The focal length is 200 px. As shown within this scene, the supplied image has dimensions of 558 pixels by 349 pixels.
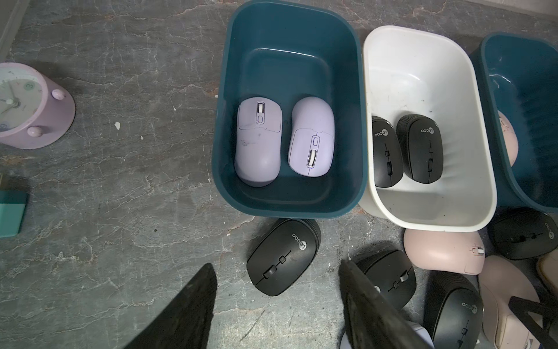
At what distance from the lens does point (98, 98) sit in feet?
0.837

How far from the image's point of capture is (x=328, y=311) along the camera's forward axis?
23.9 cm

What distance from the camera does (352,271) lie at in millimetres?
84

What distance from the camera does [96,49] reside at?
0.269m

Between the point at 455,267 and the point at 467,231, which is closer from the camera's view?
the point at 467,231

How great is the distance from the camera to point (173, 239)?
0.232 meters

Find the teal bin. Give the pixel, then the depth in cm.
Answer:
[290, 60], 30.0 cm

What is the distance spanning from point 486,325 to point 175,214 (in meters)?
0.434

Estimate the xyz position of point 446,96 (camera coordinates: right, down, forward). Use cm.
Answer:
(25.5, -9.9, 29.5)

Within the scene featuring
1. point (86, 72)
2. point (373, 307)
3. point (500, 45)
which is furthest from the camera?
point (500, 45)

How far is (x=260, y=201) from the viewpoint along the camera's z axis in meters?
0.249

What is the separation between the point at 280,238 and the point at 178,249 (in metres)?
0.121

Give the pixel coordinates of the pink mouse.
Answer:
[509,139]

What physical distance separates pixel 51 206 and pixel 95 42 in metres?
0.210

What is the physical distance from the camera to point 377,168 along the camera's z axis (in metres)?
0.258

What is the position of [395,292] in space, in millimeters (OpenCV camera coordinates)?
(137, 137, 228)

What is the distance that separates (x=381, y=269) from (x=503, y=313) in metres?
0.174

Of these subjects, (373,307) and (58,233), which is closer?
(373,307)

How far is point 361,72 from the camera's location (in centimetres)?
23.8
